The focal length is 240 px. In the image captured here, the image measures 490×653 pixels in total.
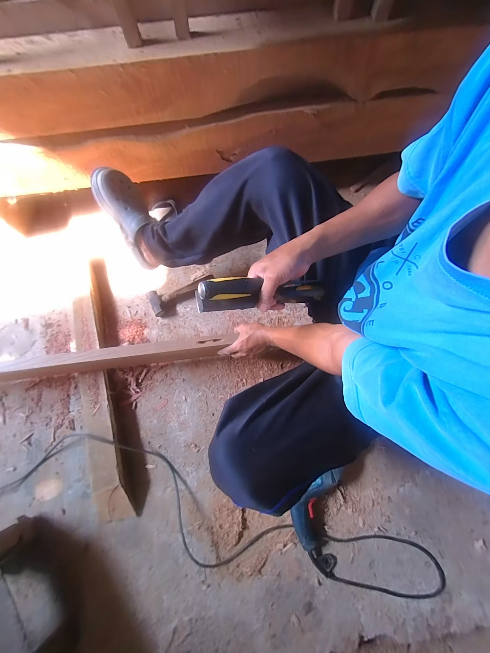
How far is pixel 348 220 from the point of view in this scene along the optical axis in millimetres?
374

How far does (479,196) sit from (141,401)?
80.6 centimetres

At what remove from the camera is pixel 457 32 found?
2.013 feet

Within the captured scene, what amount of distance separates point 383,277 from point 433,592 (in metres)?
0.785

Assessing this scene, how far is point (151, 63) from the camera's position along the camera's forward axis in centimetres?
58.5

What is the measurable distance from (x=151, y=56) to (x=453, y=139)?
0.718 meters

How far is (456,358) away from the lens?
0.599ft

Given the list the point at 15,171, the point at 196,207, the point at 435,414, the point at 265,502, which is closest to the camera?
the point at 435,414

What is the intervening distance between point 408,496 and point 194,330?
2.538 feet

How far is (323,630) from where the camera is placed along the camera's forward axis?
1.819 feet

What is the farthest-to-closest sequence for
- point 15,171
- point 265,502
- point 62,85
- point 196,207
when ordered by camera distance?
point 15,171 → point 62,85 → point 196,207 → point 265,502

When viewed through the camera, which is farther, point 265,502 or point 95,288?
point 95,288

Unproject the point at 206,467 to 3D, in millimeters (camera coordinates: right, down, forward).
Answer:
(-106, 392, 673)

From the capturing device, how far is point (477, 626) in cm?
58.0

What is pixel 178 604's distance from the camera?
0.571m

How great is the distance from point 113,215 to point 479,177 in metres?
0.725

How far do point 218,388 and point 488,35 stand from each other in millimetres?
1194

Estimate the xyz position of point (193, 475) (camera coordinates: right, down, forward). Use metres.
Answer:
(-0.142, 0.410, 0.662)

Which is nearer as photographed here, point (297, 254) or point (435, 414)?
point (435, 414)

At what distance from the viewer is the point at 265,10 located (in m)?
0.633

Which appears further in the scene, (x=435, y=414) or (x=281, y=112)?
(x=281, y=112)

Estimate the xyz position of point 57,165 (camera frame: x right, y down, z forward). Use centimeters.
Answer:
(-59.9, -51.3, 77.1)

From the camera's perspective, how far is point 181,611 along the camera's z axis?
56.8 cm
